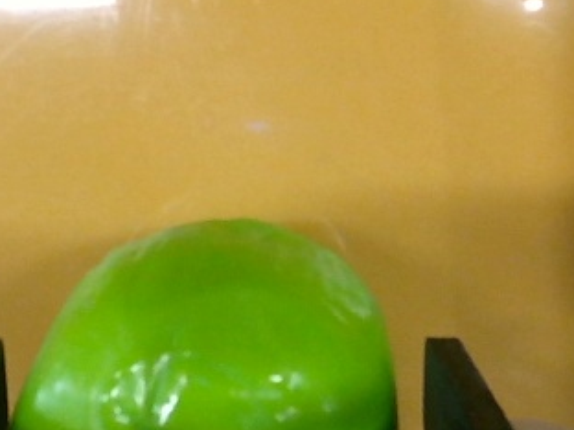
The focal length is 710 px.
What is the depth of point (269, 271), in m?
0.129
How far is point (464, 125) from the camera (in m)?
0.178
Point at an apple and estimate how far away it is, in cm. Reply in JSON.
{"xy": [208, 375], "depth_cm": 11.5}
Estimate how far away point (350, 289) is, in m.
0.134
